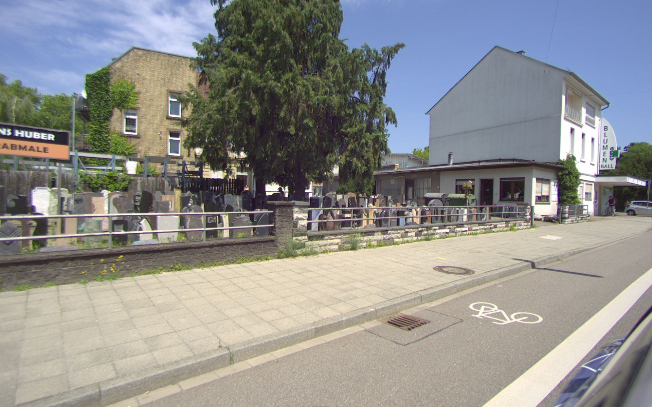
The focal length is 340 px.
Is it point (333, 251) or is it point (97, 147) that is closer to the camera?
point (333, 251)

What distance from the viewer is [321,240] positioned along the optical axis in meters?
7.73

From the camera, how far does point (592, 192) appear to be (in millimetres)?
29256

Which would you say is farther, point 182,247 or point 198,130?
point 198,130

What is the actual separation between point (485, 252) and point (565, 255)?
238cm

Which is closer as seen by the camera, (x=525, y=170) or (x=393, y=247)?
(x=393, y=247)

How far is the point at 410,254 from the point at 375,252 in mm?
830

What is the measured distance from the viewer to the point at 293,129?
11.2m

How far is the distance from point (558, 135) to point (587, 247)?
56.2 feet

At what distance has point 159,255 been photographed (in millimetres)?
5535

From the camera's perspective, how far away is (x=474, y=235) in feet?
38.4

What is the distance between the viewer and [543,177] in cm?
2175

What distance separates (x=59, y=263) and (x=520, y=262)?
28.0ft

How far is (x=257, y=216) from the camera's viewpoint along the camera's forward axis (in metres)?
8.43

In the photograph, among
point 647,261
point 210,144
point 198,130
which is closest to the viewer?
point 647,261

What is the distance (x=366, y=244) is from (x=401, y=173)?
23.8 meters

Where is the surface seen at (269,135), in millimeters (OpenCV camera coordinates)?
(-1824, -2177, 11816)

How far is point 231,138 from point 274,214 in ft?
18.1

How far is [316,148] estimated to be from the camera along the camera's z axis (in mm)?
12365

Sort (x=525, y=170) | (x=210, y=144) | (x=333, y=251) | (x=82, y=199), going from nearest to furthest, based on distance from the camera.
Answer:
(x=333, y=251)
(x=82, y=199)
(x=210, y=144)
(x=525, y=170)

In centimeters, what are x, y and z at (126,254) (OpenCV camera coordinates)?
(-304, 82, 524)

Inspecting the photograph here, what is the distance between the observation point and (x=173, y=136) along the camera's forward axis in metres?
31.5

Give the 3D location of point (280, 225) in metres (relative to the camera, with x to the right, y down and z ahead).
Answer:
(-0.86, 0.51, 7.01)
